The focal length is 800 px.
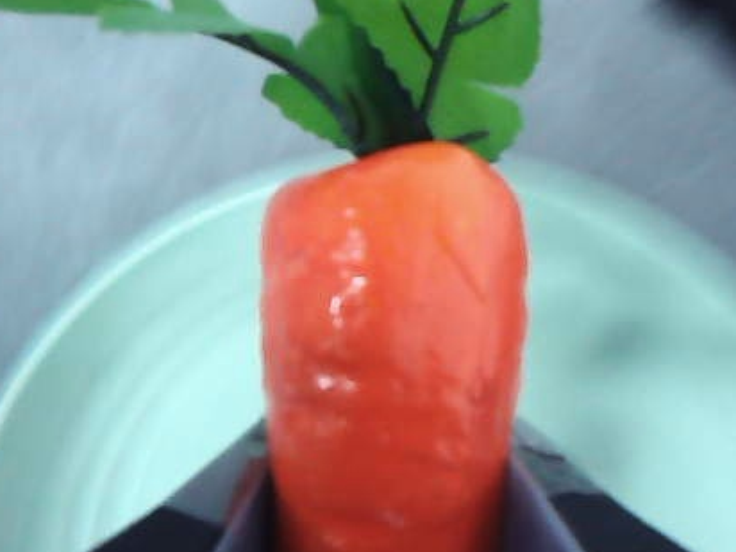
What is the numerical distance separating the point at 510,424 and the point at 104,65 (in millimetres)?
239

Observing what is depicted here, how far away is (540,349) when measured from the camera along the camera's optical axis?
0.226 meters

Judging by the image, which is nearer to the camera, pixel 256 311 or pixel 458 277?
pixel 458 277

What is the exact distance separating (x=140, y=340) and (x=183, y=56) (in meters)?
0.117

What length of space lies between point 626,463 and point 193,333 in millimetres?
124

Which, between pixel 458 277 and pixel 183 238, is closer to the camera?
pixel 458 277

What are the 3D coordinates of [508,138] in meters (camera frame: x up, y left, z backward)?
(0.021, -0.022, -0.124)

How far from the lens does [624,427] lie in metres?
0.213

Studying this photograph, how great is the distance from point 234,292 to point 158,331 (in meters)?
0.024

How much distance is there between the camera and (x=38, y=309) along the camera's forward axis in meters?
0.238

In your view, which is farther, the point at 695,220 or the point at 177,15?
the point at 695,220

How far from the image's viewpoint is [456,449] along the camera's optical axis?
0.324ft

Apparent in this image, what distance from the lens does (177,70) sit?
0.957ft

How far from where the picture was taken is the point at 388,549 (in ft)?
0.323

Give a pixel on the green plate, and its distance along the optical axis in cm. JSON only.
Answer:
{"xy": [697, 386], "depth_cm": 21.9}

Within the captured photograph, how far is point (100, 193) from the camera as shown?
0.261 meters

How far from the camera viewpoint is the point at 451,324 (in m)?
0.097

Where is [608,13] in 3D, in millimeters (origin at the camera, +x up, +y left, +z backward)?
(99, -91, -302)
